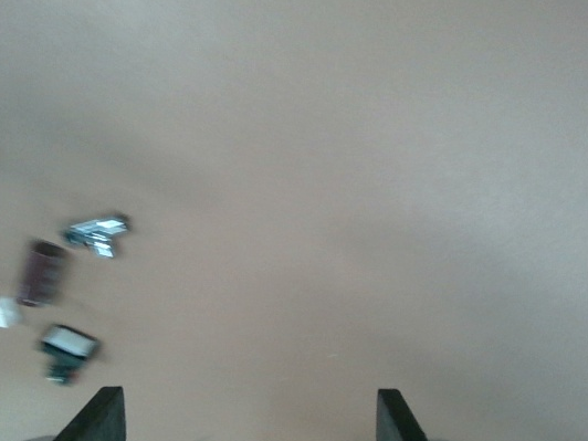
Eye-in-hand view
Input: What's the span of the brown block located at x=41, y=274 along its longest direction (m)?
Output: 0.066 m, roughly.
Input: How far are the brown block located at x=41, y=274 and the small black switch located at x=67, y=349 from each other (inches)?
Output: It comes to 3.2 in.
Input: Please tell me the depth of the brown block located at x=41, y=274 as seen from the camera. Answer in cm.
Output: Looks like 41.4 cm.
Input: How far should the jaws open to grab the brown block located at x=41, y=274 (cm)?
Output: Something like 3.7 cm.
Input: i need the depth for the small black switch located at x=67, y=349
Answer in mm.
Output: It's about 429 mm away.
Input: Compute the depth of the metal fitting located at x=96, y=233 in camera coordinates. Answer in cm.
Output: It's 40.6 cm away.
